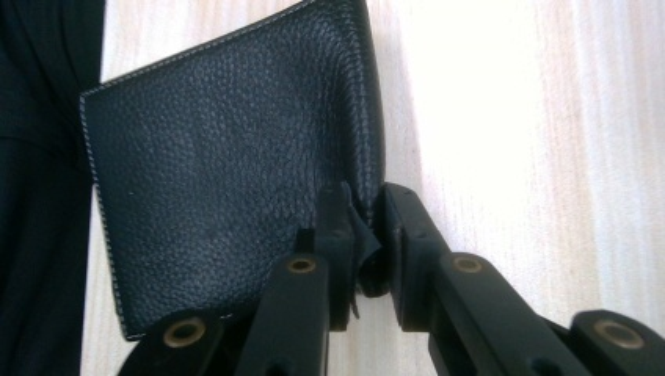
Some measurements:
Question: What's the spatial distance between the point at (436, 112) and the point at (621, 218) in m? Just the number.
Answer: 0.073

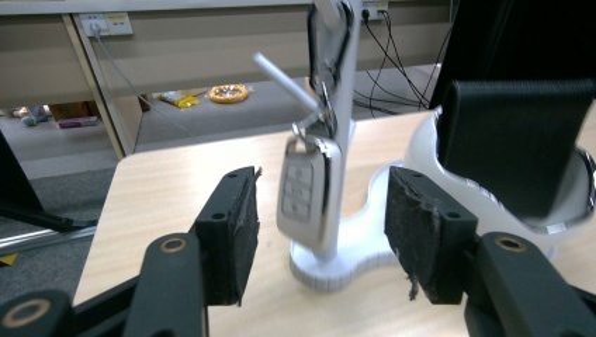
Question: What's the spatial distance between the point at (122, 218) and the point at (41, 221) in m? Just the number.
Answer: 1.014

